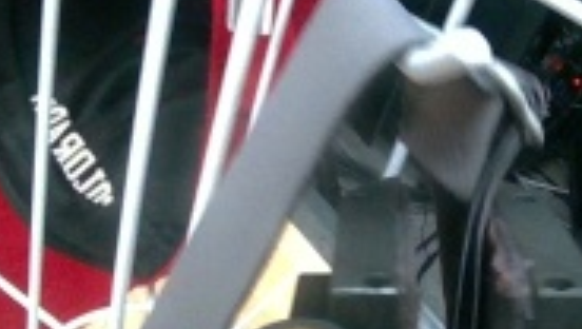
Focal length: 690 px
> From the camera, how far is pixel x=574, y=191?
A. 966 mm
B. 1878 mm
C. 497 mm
B
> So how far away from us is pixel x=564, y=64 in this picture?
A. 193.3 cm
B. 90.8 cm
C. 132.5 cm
A
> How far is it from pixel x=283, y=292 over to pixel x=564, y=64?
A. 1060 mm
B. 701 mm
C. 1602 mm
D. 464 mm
C
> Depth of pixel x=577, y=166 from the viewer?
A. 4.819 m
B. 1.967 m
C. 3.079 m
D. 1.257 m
B
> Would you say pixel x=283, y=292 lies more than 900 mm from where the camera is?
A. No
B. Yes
A
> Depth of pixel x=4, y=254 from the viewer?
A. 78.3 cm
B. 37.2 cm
B
